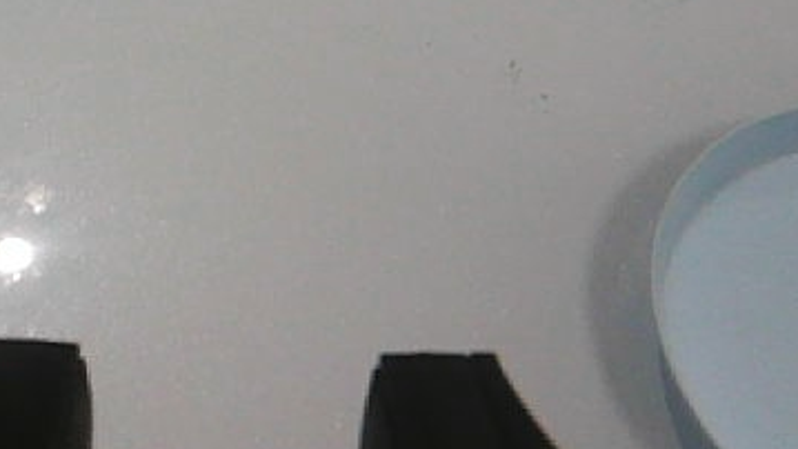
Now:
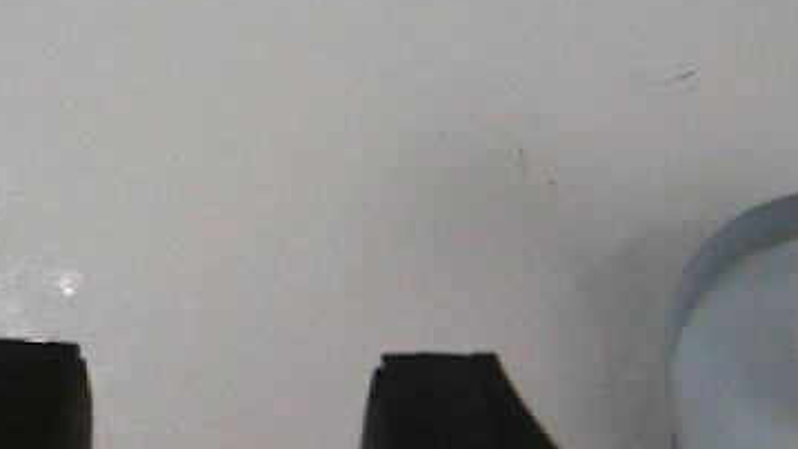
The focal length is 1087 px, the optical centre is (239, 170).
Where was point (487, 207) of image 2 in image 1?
[477, 121]
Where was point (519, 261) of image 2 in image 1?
[509, 176]
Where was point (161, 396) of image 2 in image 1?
[138, 317]
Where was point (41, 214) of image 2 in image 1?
[9, 126]
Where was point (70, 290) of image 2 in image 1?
[41, 207]
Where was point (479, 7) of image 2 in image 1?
out of view
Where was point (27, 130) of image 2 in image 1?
out of view
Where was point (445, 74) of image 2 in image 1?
out of view
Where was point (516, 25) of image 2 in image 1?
out of view
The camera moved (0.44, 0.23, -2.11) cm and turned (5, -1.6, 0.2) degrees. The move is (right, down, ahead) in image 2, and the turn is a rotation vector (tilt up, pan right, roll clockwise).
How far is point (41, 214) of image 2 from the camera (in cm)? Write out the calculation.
In image 1: (9, 126)
Lens distortion: small
With the camera's turn undone = (9, 126) rotated by (-5, 1.6, -0.2) degrees = (41, 222)
Disparity in y = 222 - 214 = 8 px, too small to triangulate
Estimated depth ≈ 46.9 cm
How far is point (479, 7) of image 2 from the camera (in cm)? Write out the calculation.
In image 1: out of view, so can't triangulate
Estimated depth ≈ 53.7 cm
